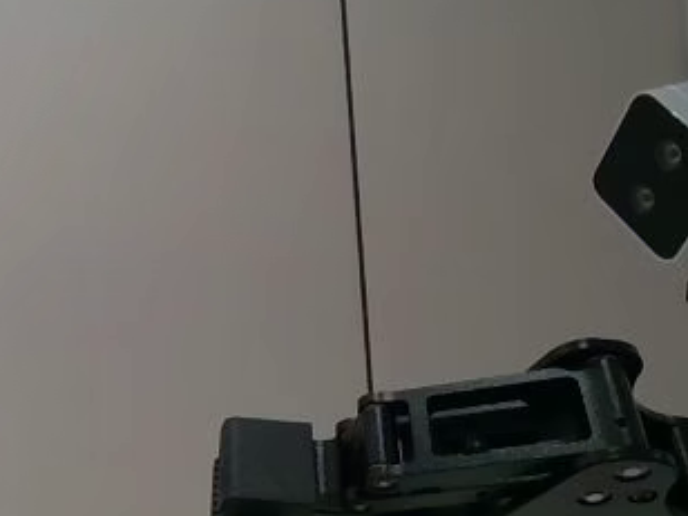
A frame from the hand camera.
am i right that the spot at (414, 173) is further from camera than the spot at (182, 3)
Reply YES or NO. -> YES.
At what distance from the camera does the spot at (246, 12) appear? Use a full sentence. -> The estimated depth of the spot at (246, 12) from the camera is 0.476 metres.
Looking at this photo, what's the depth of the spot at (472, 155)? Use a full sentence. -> Relative to the camera, the spot at (472, 155) sits at a depth of 0.605 metres.
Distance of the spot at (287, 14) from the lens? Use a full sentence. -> The camera sees the spot at (287, 14) at a depth of 0.497 metres.
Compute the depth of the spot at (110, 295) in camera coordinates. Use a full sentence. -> Seen from the camera, the spot at (110, 295) lies at a depth of 0.412 metres.
